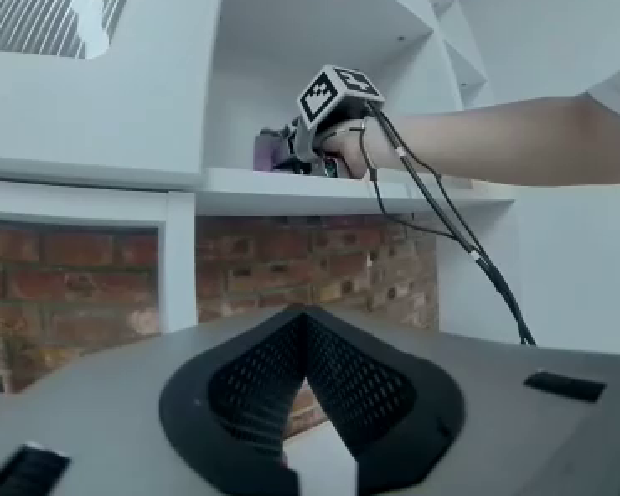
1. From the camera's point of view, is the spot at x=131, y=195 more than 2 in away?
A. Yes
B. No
A.
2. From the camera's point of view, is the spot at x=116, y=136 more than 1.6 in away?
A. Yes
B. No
A.
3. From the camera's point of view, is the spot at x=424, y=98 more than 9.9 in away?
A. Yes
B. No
A.
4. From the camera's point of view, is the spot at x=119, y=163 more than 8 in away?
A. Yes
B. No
B.
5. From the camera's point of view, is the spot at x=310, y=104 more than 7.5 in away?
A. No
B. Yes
B.
